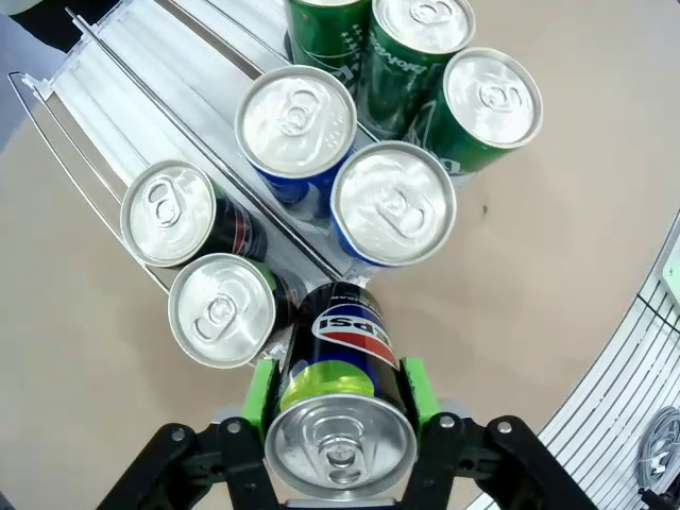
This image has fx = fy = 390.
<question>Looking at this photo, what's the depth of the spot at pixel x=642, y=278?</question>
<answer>0.311 metres</answer>
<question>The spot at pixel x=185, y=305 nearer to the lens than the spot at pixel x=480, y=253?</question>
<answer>yes</answer>
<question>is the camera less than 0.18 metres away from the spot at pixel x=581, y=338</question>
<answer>no</answer>
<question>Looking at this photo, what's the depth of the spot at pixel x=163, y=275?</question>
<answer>0.290 metres</answer>
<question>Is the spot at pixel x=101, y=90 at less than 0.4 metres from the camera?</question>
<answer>yes</answer>
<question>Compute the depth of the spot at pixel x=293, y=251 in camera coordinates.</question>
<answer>0.291 metres</answer>
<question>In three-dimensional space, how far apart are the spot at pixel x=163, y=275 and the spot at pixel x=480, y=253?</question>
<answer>0.262 metres</answer>
